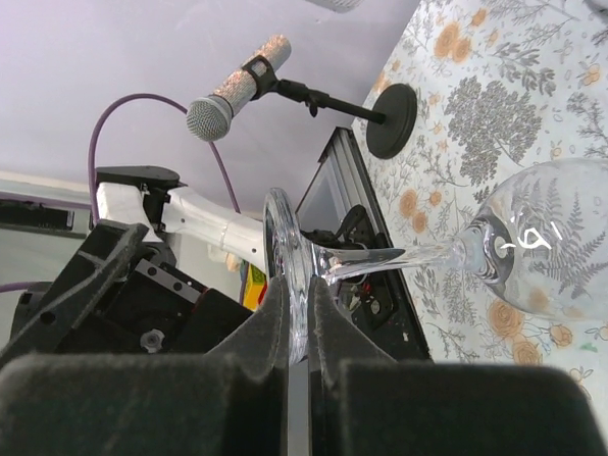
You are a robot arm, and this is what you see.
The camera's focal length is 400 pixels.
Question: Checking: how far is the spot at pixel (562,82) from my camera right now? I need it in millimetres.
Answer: 363 mm

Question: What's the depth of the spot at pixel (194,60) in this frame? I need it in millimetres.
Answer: 665 mm

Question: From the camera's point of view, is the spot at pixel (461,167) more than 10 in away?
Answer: Yes

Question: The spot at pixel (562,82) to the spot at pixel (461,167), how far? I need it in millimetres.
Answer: 133 mm

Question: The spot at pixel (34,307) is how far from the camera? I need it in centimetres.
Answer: 28.9 cm

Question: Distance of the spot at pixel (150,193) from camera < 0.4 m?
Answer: No

